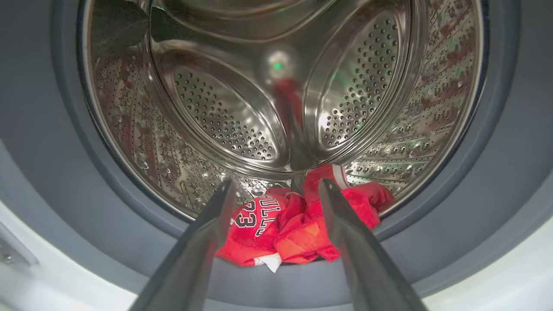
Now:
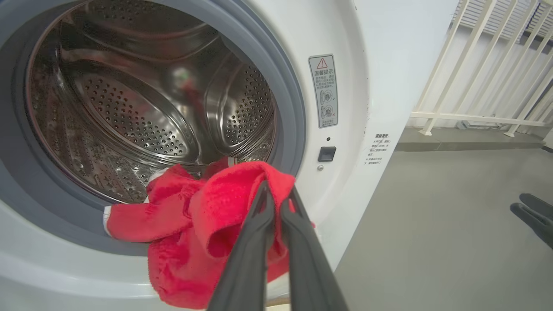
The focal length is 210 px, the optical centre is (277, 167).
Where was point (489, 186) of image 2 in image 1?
out of view
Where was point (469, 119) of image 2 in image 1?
out of view
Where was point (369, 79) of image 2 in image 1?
out of view
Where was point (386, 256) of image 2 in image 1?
out of view
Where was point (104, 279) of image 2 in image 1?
out of view
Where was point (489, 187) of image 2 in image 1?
out of view
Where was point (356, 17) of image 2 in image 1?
out of view
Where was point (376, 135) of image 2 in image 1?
out of view
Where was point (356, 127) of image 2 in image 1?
out of view
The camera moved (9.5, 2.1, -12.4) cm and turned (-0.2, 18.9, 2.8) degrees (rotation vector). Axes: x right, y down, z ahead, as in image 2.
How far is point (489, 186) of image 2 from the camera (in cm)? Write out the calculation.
Same point in image 1: out of view, so can't triangulate
Depth ≈ 120.6 cm
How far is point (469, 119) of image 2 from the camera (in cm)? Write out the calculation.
Same point in image 1: out of view, so can't triangulate
Depth ≈ 163.8 cm
